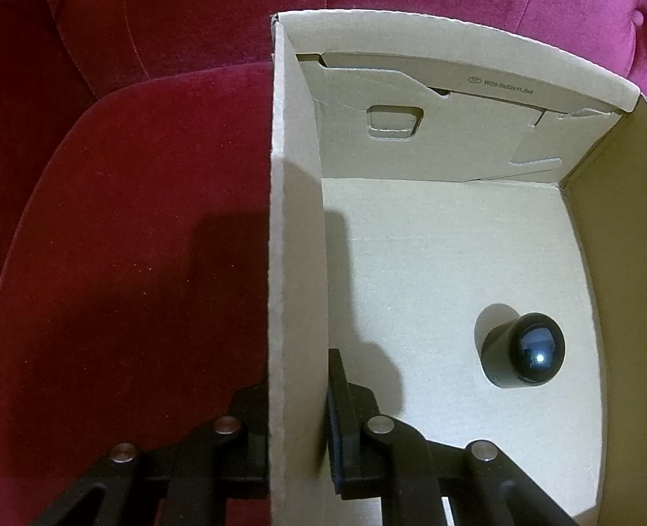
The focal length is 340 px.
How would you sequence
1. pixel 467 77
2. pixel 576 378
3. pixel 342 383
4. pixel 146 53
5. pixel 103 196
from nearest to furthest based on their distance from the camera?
1. pixel 342 383
2. pixel 467 77
3. pixel 576 378
4. pixel 103 196
5. pixel 146 53

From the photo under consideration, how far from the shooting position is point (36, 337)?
0.552ft

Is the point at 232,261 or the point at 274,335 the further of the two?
the point at 232,261

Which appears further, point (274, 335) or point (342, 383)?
point (342, 383)

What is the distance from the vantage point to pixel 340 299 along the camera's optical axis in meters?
0.185

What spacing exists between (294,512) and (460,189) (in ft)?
0.695

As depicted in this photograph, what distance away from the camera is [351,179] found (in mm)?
214

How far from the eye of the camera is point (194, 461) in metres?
0.063

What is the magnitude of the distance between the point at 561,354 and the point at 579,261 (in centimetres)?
10.2

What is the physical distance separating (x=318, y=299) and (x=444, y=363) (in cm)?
10.9

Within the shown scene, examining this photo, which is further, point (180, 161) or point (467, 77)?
point (180, 161)

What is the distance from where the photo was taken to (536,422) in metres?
0.158

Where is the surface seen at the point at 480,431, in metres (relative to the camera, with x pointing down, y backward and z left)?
(0.093, -0.158, -0.090)

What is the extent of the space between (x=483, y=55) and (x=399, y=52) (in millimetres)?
41

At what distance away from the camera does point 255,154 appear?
227mm

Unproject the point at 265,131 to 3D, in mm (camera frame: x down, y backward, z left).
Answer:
(-99, -237, 42)

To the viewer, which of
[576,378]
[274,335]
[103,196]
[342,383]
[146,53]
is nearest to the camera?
[274,335]

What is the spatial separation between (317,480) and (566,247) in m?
0.229

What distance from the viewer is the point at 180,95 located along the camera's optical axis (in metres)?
0.263

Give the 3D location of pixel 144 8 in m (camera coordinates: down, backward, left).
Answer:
(-0.242, -0.215, 0.162)

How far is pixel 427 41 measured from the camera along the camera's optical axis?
0.391ft

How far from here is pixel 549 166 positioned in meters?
0.195

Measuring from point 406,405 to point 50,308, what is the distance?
23.9cm
